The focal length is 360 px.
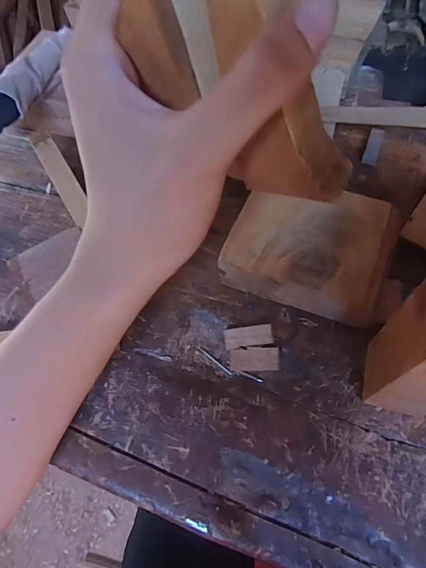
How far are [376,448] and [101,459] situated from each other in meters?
0.168

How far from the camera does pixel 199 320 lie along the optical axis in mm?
264

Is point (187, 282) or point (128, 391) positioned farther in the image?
point (187, 282)

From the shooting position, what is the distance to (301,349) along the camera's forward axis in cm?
24.6

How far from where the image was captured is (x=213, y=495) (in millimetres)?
215

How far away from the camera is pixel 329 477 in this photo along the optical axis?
212 mm

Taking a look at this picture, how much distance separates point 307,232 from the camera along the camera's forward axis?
24.0 cm

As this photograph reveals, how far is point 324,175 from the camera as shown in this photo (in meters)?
0.153

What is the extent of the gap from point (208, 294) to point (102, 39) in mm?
170

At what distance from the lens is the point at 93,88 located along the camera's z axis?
0.451 feet

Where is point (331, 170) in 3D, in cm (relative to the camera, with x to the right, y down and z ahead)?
(5.1, -4.9, 15.6)

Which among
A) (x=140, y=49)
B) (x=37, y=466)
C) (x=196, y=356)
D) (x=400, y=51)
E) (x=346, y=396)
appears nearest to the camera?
(x=140, y=49)

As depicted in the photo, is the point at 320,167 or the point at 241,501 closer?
the point at 320,167

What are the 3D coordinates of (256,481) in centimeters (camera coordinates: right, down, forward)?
(2.6, 11.8, 21.7)

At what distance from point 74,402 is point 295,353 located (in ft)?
0.464

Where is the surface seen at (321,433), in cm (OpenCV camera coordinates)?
(6.7, 9.2, 22.2)

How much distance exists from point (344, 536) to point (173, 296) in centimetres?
18.1

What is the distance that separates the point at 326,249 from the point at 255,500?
159mm

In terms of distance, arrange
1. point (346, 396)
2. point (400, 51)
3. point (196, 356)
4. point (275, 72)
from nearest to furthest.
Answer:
point (275, 72)
point (346, 396)
point (196, 356)
point (400, 51)

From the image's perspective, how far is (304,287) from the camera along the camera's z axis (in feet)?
0.737

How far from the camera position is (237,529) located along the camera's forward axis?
0.207 m

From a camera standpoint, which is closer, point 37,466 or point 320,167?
point 320,167
